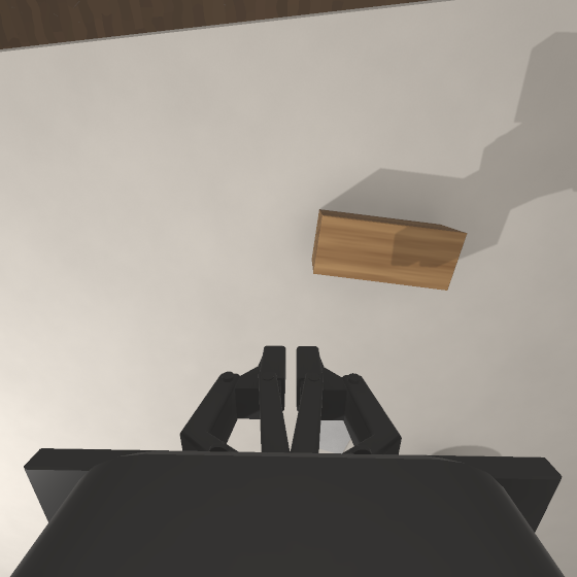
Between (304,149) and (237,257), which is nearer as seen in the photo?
(304,149)

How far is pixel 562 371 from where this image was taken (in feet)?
0.768

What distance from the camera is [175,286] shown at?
22.2cm

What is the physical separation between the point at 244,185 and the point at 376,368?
0.588ft

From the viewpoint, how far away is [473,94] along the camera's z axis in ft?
0.554

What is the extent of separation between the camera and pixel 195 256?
212 millimetres

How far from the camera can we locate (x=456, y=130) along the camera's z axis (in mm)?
176

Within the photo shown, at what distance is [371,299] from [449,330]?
69 mm

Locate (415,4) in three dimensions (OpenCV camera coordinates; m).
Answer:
(0.070, -0.155, 0.155)

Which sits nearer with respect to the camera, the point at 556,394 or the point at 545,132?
the point at 545,132

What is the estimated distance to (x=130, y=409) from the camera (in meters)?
0.270

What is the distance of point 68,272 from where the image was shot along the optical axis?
0.222 metres

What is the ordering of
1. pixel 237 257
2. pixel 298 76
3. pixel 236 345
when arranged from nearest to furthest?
pixel 298 76
pixel 237 257
pixel 236 345

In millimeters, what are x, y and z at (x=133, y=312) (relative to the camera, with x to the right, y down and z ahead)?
(-127, 20, 232)

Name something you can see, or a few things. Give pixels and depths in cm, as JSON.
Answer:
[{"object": "block", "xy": [385, 249], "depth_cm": 16.9}]

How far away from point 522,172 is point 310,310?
16.7 centimetres

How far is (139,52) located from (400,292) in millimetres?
230

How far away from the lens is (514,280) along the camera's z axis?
0.684ft
